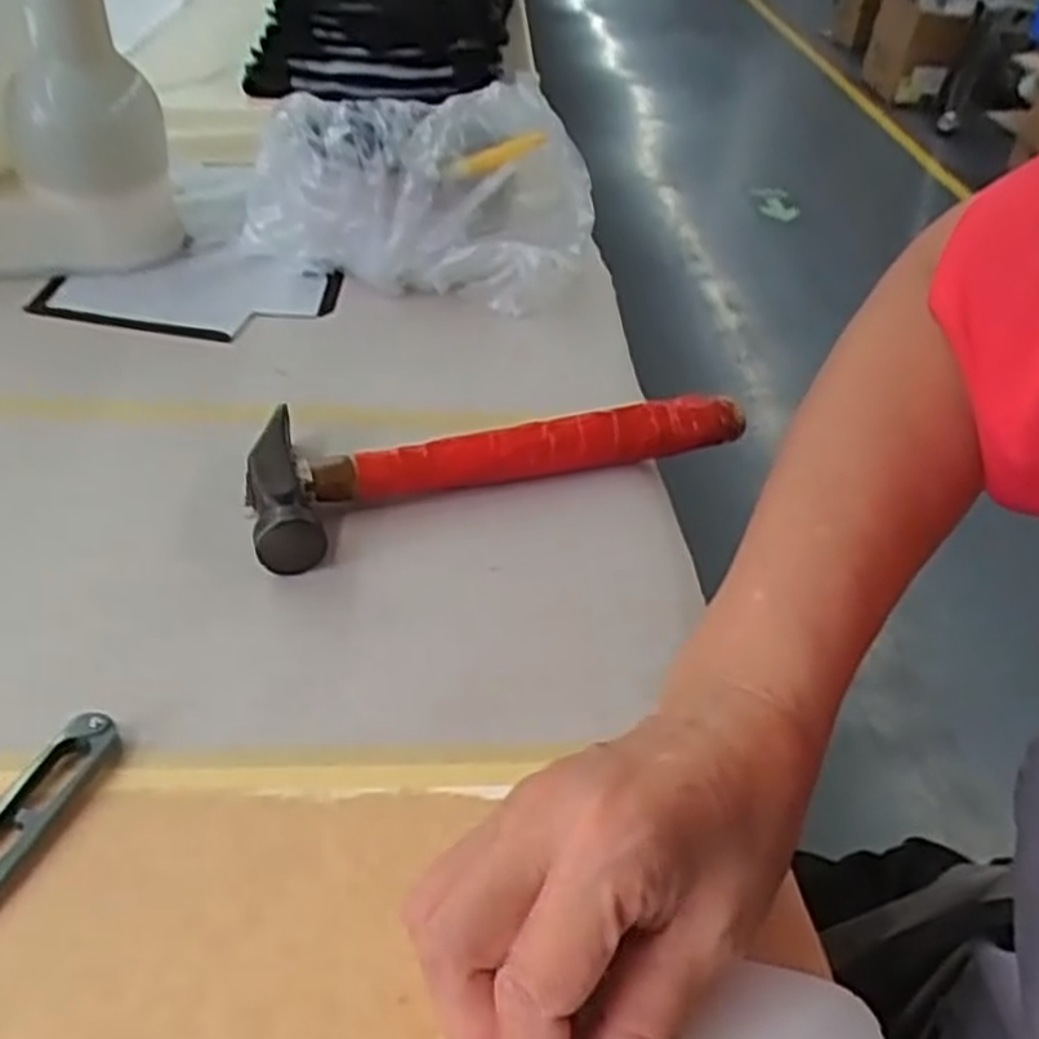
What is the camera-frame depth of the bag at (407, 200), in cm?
61.7
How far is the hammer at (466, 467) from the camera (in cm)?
47.7
